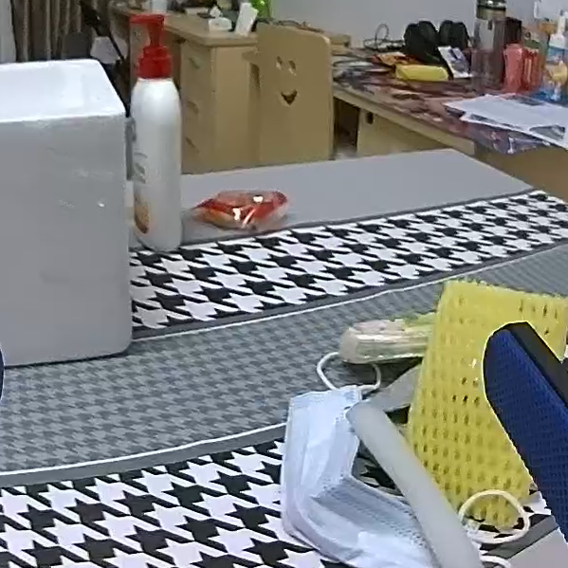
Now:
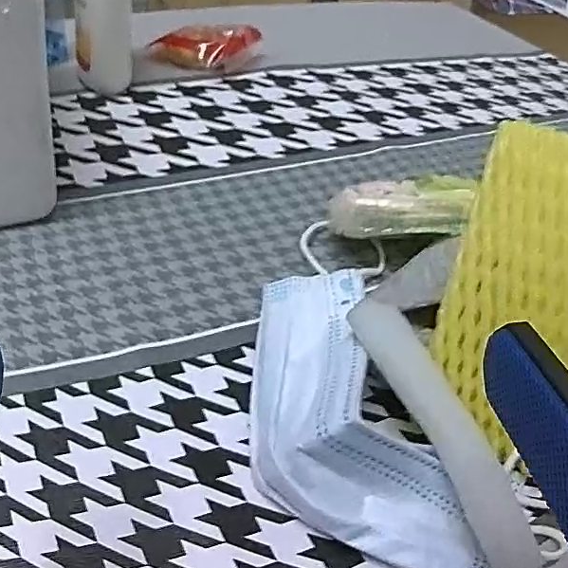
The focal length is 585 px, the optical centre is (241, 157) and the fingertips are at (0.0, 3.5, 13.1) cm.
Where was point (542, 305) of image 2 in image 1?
[477, 401]
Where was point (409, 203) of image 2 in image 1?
[397, 336]
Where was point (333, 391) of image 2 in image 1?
[336, 464]
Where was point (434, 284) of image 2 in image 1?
[411, 393]
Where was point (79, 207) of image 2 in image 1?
[148, 344]
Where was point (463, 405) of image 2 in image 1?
[428, 472]
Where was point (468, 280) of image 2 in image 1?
[427, 388]
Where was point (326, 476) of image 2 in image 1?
[333, 517]
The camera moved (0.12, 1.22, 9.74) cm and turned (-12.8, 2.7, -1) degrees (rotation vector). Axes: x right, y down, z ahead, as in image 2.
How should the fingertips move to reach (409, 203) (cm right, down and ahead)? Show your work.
Match in image 1: (397, 336)
Lens distortion: too large to triangulate
Depth ≈ 25.3 cm
Right of the camera ≈ 7.5 cm
Down from the camera ≈ 2.1 cm
From the fingertips = (right, down, depth) − fingertips = (7.5, 2.1, 25.3) − (0.0, 3.5, 13.1) = (7.5, -1.4, 12.2) cm
Between the fingers? no
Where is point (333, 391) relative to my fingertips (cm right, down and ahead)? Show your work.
Match in image 1: (336, 464)
Lens distortion: too large to triangulate
Depth ≈ 16.5 cm
Right of the camera ≈ 2.8 cm
Down from the camera ≈ 7.0 cm
From the fingertips = (right, down, depth) − fingertips = (2.8, 7.0, 16.5) − (0.0, 3.5, 13.1) = (2.8, 3.5, 3.4) cm
Between the fingers? no
